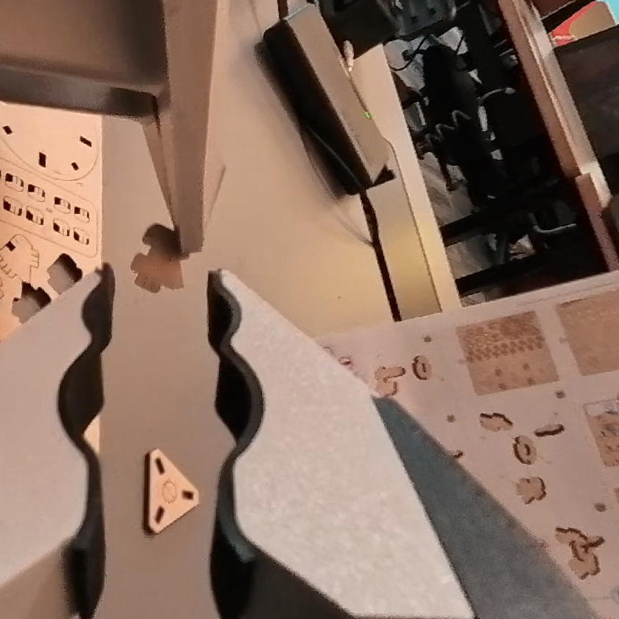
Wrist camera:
> What is the depth value of point (109,53) in mm?
124 millimeters.
> How far into the scene is point (45,378), counting from the camera in mm?
88 millimeters.
> Determine whether point (245,254) or point (274,5) is closer to the camera.
Point (245,254).
> What depth would a depth sensor at the camera report for point (170,458) in mm?
222 millimeters.
